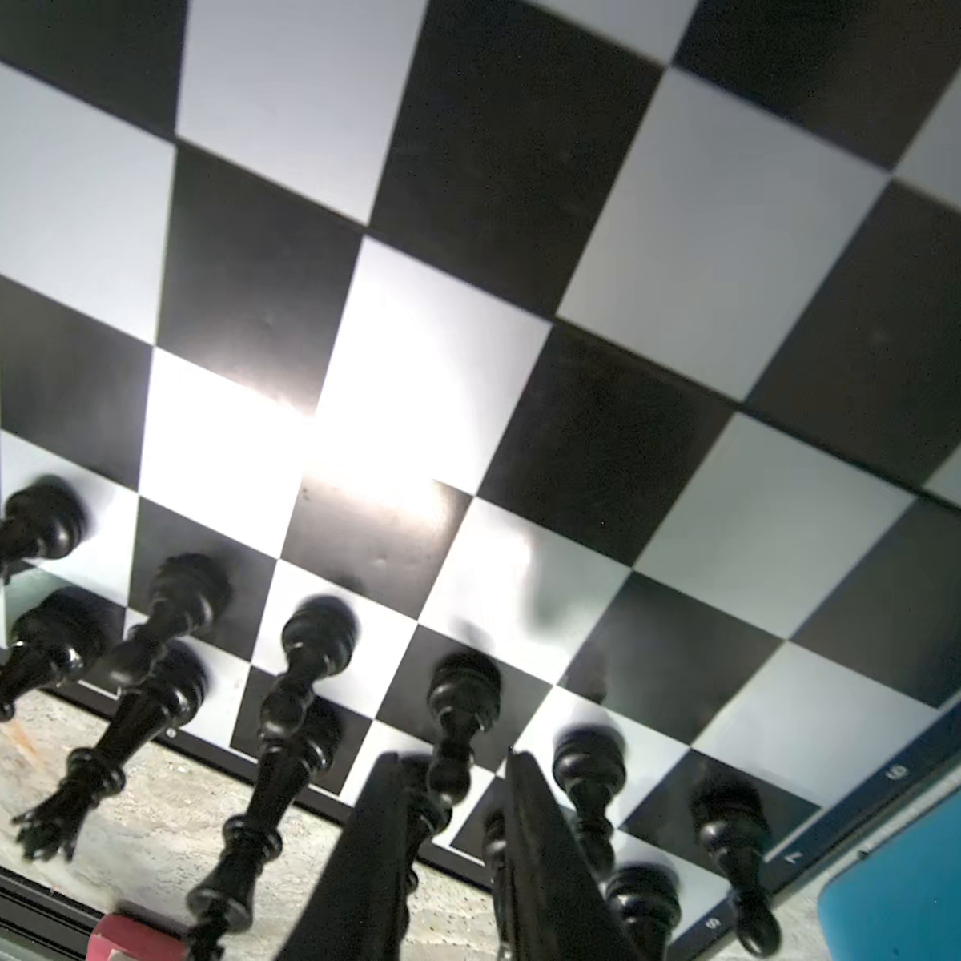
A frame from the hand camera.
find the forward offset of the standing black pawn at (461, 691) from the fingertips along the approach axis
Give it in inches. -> approx. 0.8 inches
